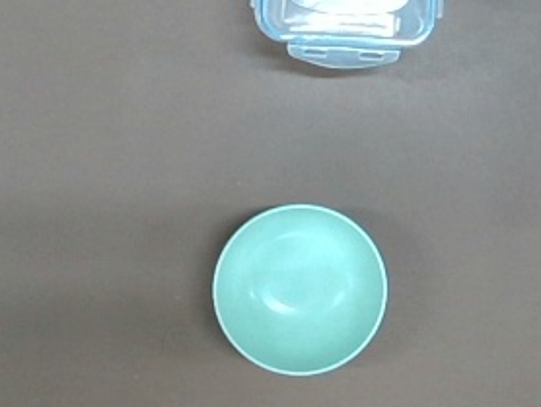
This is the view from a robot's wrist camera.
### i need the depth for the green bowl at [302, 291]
About 63.1 cm

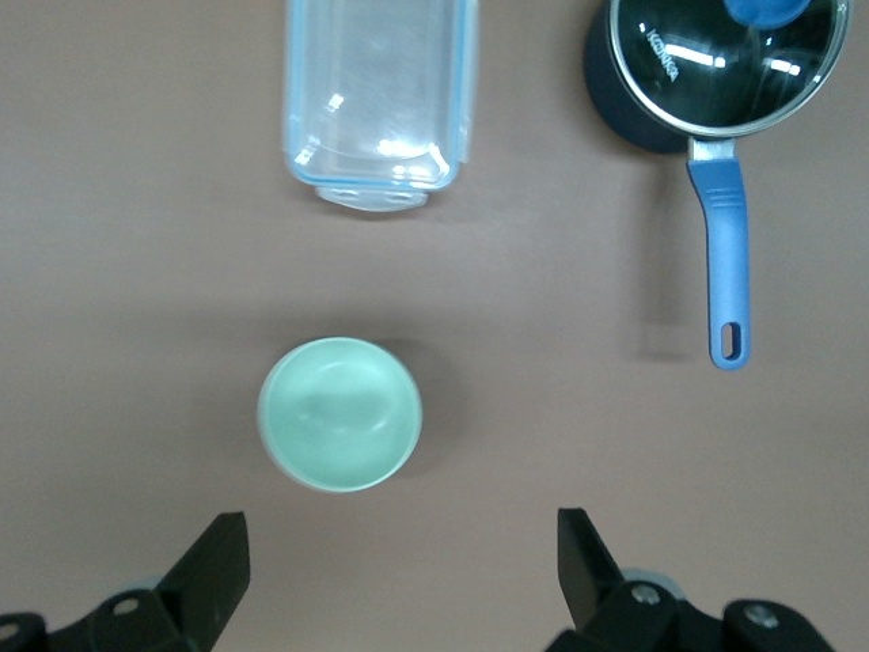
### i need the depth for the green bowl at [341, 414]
About 48.8 cm

